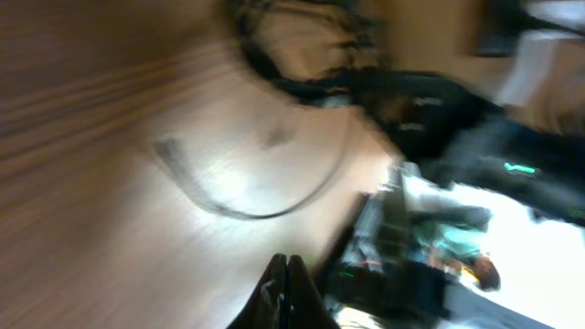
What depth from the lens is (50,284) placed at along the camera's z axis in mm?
173

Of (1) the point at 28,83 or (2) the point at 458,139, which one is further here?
(2) the point at 458,139

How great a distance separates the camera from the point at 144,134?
0.711 feet

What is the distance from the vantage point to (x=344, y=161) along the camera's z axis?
0.503m

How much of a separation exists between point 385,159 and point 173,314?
56.3 cm

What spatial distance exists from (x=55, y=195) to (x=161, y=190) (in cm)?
6.8

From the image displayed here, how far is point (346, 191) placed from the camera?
0.518m

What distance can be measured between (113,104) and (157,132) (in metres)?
0.036

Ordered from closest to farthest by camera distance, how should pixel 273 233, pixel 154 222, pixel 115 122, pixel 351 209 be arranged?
pixel 115 122 → pixel 154 222 → pixel 273 233 → pixel 351 209

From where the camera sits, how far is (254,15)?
30.9cm

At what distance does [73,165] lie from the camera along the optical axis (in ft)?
0.591

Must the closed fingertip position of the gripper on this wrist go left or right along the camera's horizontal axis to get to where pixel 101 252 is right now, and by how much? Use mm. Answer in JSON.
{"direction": "left", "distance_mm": 126}

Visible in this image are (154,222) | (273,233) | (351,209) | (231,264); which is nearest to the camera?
(154,222)

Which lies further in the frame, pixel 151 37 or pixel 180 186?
pixel 180 186

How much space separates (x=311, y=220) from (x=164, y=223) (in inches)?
8.95

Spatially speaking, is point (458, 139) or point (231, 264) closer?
point (458, 139)

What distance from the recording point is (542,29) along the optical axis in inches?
7.59

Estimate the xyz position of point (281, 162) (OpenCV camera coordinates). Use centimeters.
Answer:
(-1.5, -0.3, 35.6)

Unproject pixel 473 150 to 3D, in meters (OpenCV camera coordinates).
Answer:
(0.121, -0.010, 0.197)

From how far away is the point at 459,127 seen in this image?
204 mm

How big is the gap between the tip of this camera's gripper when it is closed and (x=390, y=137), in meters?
0.163

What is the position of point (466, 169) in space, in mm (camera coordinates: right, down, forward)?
(117, 3, 200)

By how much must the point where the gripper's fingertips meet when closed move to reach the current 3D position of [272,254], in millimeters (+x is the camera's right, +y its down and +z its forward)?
(-23, 71, 254)

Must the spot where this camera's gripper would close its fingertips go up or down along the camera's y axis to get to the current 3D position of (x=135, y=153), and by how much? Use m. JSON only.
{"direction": "up", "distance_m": 0.042}

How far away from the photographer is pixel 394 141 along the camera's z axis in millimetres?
227

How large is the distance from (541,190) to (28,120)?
1.086 feet

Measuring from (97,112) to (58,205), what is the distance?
6.1 cm
